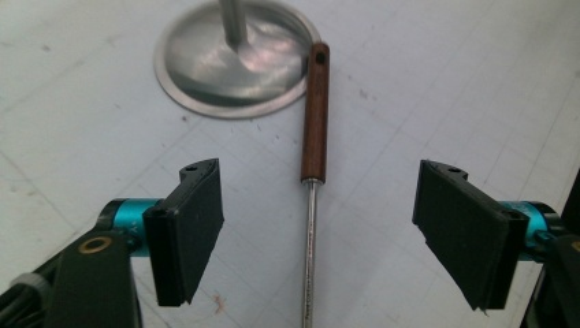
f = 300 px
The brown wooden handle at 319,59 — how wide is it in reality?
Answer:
~1.6 cm
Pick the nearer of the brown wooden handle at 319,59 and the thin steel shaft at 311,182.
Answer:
the thin steel shaft
